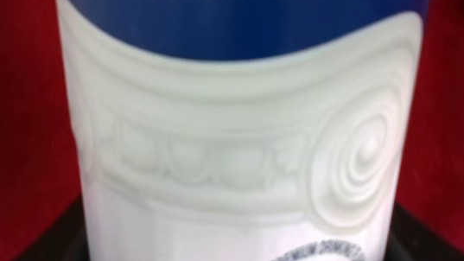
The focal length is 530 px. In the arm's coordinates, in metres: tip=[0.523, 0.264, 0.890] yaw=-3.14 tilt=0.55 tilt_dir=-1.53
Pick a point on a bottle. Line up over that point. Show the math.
Bottle: at (243, 15)
Where the gripper would land: (226, 209)
Offset right in the picture ≈ 0.003 m
Offset up in the picture ≈ 0.028 m
Picture right, in the arm's axes = (cos(yaw), sin(yaw)) = (cos(-3.14), sin(-3.14)) = (-1.000, -0.002)
Picture up, in the arm's axes = (-sin(yaw), cos(yaw)) = (0.002, -1.000)
Move = offset right · picture right + offset up · picture up = 0.003 · (-1.000, -0.002) + 0.028 · (0.002, -1.000) = (-0.003, -0.028) m
New position = tip + move = (0.523, 0.264) + (-0.003, -0.028) = (0.520, 0.236) m
Distance to move = √((-0.003)² + (-0.028)²) = 0.028 m
Lined up before moving (within 0.02 m)? 0.028 ≥ 0.02, so no
